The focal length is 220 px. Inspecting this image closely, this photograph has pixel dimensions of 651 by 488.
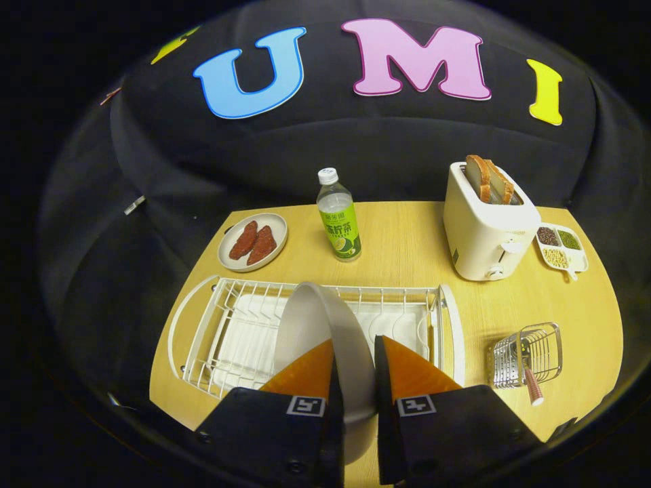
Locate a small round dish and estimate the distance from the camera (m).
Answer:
[252,241], 0.521 m

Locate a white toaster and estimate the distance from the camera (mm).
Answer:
(487, 230), 244 mm

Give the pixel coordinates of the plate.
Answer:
(320, 325)

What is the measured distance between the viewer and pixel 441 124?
0.41 m

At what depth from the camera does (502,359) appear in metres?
0.19

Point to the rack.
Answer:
[208, 325]

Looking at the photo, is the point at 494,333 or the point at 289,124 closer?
the point at 494,333

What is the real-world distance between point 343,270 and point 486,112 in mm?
574

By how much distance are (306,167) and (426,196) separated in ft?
1.14

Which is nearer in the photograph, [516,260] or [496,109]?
[516,260]

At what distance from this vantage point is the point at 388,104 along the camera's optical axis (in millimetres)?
398

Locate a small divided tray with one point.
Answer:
(561, 247)

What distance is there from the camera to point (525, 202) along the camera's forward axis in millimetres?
239

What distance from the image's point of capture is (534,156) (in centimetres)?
38.8

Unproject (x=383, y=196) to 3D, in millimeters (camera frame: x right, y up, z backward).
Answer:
(161, 156, -606)

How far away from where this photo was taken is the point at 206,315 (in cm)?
33.9

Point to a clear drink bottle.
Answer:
(338, 214)

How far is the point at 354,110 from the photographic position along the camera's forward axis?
0.42m

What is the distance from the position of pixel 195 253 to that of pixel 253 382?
752 millimetres

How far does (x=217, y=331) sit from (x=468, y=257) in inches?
19.28

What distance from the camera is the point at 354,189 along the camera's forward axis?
0.60m

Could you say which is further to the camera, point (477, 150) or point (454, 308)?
point (477, 150)

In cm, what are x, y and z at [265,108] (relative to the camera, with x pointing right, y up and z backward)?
(-16.5, 37.8, -43.6)
